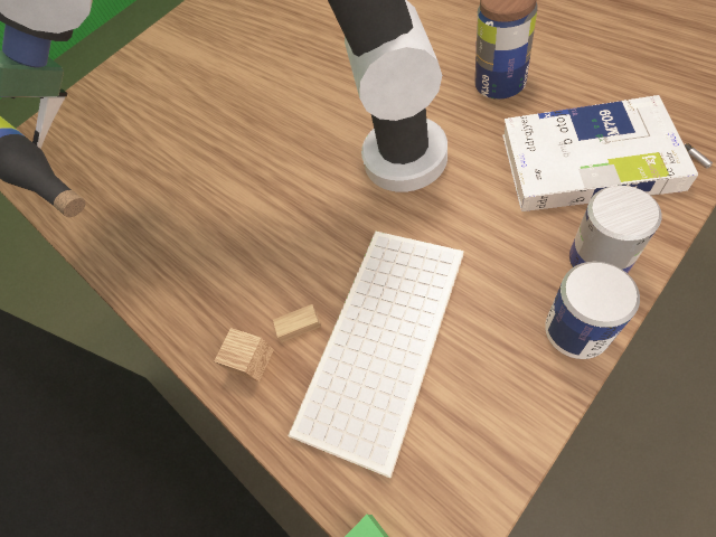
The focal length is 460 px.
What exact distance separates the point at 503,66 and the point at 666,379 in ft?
3.800

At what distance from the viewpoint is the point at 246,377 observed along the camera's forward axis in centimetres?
60.8

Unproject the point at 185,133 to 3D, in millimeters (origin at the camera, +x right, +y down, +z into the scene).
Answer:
(-324, -253, 872)

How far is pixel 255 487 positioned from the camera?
4.738 ft

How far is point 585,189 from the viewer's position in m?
0.612

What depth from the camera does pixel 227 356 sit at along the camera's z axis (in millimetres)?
579

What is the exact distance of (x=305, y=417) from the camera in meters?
0.555

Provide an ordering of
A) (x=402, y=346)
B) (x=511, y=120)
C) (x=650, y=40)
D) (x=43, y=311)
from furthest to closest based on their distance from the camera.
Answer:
(x=43, y=311)
(x=650, y=40)
(x=511, y=120)
(x=402, y=346)

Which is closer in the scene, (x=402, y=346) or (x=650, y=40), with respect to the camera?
(x=402, y=346)

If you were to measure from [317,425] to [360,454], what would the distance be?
2.45 inches

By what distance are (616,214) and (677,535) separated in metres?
1.155

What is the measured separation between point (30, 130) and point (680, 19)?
4.099ft

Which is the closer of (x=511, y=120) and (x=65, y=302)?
(x=511, y=120)

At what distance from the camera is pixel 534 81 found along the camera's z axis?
769 millimetres

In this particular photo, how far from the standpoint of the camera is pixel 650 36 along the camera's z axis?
2.521 feet

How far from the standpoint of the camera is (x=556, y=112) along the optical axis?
684mm

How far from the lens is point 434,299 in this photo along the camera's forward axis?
59.4 cm

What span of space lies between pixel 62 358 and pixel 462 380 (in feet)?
3.595

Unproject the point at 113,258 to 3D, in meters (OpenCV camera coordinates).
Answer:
(-0.396, -0.015, 0.754)

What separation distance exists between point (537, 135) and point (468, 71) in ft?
0.722

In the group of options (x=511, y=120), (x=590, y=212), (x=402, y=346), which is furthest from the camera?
(x=511, y=120)

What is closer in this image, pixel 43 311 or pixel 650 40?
pixel 650 40

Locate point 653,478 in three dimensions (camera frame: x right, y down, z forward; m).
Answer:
(0.813, 0.576, 1.254)
